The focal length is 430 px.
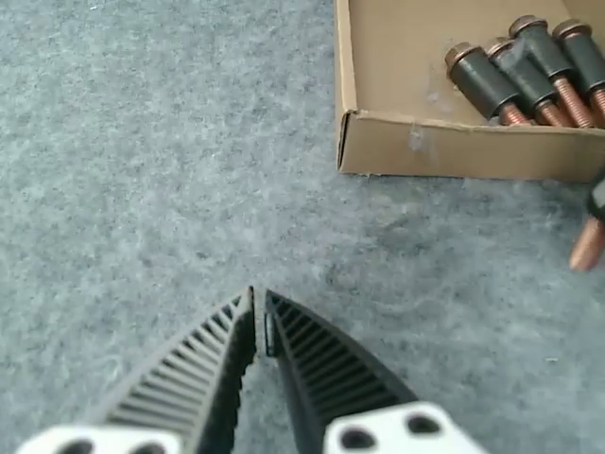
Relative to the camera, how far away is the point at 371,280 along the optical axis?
0.575ft

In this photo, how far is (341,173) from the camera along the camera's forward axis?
0.647 feet

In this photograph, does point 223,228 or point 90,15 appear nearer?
point 223,228

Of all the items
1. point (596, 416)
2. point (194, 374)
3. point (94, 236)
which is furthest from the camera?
point (94, 236)

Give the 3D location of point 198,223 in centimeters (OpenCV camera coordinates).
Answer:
(-4.5, -0.2, 18.8)

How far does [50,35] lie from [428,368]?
0.263 metres

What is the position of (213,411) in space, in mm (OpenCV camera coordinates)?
(-16, 34, 80)

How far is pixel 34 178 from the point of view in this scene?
0.660 ft

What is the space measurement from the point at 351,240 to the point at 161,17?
17.4 cm

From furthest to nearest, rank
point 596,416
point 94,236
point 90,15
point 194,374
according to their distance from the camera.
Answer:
point 90,15, point 94,236, point 596,416, point 194,374

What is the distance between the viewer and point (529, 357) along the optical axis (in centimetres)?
16.1

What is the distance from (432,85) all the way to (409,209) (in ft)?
0.239

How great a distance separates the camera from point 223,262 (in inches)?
7.11

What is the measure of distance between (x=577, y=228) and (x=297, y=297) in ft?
0.404

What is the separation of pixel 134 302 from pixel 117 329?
12 millimetres

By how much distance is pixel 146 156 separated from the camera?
204mm

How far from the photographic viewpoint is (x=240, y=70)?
22.7 centimetres

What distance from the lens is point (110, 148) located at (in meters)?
0.207

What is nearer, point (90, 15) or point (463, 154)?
point (463, 154)

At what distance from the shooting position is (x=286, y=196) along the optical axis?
0.193 meters

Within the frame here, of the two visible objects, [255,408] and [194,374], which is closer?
[194,374]

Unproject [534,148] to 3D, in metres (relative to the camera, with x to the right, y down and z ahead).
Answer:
(0.093, -0.032, 0.170)

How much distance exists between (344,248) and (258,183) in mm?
50
